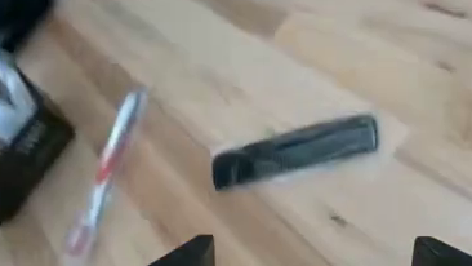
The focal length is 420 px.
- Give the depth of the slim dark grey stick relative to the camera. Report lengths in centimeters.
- 29.6 cm.
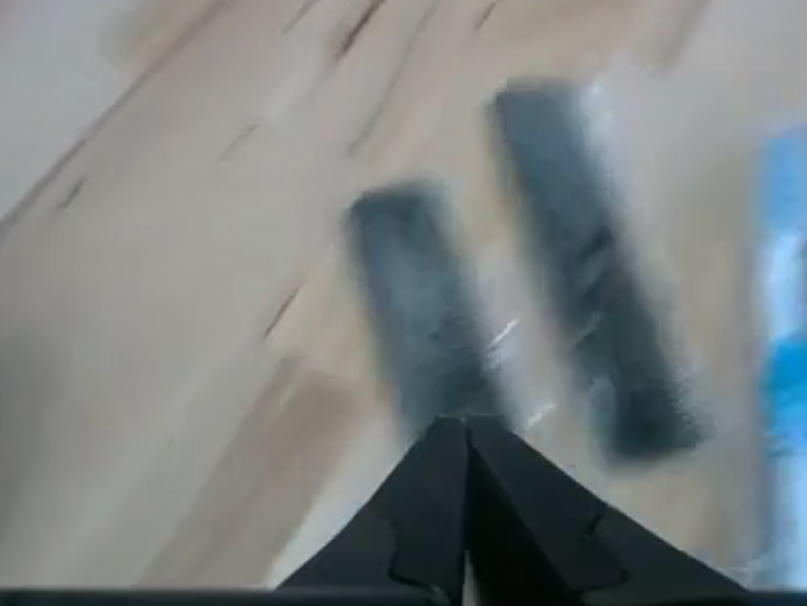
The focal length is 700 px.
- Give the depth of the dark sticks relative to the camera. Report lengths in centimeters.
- 20.8 cm.
